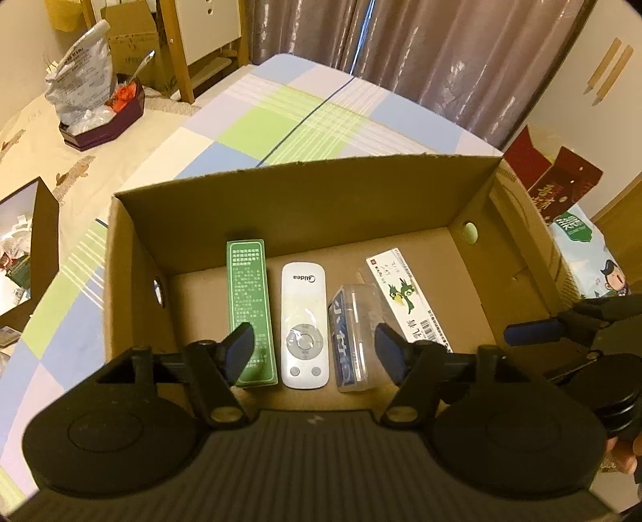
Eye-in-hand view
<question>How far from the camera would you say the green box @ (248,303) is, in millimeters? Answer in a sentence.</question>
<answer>From where the picture was taken, the green box @ (248,303) is about 215 mm away.</answer>
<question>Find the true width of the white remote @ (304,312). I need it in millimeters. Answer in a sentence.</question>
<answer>The real-world width of the white remote @ (304,312) is close to 40 mm.</answer>
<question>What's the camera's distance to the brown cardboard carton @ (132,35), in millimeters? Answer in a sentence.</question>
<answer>The brown cardboard carton @ (132,35) appears at a camera distance of 636 mm.</answer>
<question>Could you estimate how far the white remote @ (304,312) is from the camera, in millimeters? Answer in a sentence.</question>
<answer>The white remote @ (304,312) appears at a camera distance of 261 mm.</answer>
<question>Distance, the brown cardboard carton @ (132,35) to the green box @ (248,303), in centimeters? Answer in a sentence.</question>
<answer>The direct distance between the brown cardboard carton @ (132,35) and the green box @ (248,303) works out to 102.8 cm.</answer>
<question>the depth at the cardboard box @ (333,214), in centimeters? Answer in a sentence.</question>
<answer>The camera sees the cardboard box @ (333,214) at a depth of 25.6 cm.</answer>
